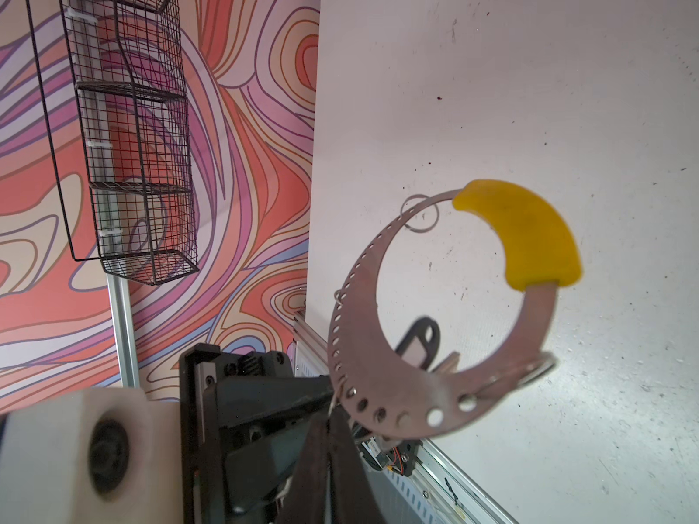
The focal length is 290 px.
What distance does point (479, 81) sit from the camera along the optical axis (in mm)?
336

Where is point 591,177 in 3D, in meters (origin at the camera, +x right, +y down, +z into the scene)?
(0.207, -0.069, 0.272)

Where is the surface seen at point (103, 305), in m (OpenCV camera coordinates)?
(-0.447, 0.074, 0.493)

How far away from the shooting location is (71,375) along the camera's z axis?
1.604 ft

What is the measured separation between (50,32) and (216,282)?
0.44 meters

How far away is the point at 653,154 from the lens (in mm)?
243

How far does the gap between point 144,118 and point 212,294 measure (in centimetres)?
33.2

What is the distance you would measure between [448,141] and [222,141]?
0.42 m

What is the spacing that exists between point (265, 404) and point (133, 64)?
0.56 m

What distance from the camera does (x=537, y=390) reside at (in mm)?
323

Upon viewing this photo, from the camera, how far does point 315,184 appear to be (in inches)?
24.54

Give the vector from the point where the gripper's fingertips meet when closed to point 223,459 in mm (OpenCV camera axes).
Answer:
(-45, 29, 27)

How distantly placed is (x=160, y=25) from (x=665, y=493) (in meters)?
0.78

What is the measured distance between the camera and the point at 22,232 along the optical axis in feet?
1.33

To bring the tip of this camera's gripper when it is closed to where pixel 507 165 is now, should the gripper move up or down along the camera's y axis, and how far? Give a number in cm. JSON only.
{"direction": "up", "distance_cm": 14.5}

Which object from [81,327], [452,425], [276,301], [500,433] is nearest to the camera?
[452,425]

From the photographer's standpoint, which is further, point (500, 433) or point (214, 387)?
point (500, 433)

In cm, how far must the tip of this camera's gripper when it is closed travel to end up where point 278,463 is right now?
4.0

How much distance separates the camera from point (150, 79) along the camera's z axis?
0.45 meters

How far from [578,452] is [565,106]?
30.2 centimetres

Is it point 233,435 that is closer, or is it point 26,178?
point 233,435

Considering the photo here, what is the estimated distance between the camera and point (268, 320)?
2.345ft

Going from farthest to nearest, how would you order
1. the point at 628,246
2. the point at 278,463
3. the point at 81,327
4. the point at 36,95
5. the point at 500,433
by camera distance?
the point at 81,327 > the point at 36,95 > the point at 500,433 > the point at 628,246 > the point at 278,463

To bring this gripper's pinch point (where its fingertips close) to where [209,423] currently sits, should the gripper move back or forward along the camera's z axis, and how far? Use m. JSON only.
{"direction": "forward", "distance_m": 0.035}

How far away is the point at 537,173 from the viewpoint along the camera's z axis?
11.92 inches

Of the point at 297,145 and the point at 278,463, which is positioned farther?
the point at 297,145

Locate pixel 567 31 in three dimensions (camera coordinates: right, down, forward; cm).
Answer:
(19.0, -19.0, 27.5)
